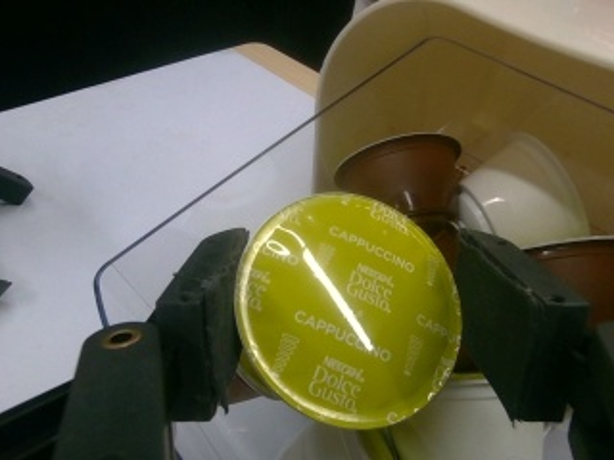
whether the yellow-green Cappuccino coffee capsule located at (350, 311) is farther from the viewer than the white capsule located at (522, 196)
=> Nope
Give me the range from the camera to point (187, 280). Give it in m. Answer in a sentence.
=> The estimated depth of point (187, 280) from the camera is 0.076 m.
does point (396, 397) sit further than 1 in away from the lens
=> Yep
